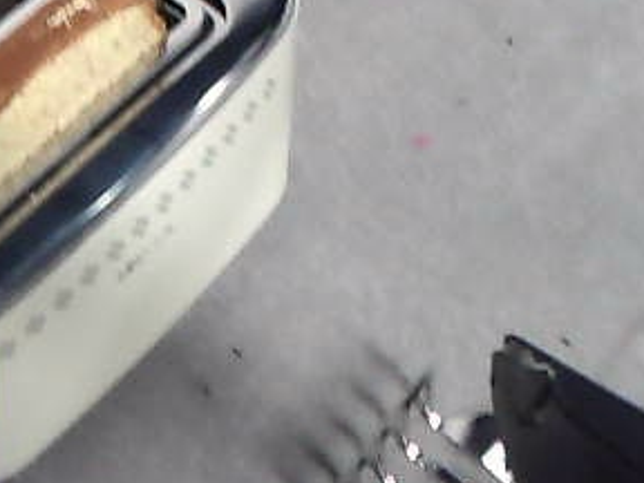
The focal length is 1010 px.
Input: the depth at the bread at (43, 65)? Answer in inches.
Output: 12.8 in
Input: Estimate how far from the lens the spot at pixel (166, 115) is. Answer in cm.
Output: 37.0 cm
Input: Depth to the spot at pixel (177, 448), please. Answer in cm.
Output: 50.2 cm
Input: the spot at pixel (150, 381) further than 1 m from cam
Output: No
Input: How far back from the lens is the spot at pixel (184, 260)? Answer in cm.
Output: 45.9 cm
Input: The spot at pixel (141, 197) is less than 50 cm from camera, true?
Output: Yes
